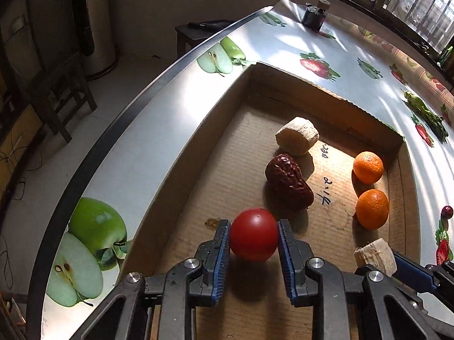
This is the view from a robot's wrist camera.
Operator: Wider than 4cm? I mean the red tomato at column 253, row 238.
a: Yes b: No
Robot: b
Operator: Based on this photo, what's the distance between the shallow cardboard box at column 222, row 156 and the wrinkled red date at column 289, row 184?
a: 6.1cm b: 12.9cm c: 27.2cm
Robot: a
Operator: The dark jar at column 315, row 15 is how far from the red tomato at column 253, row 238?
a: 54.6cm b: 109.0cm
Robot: a
